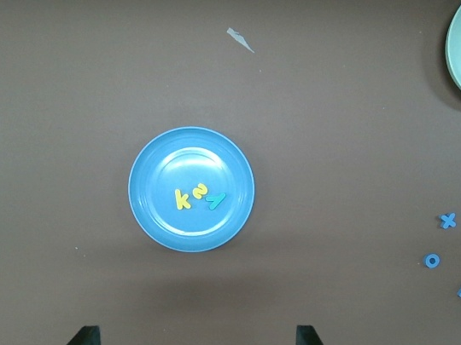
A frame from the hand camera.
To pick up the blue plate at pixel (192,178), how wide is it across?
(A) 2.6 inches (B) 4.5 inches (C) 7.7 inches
C
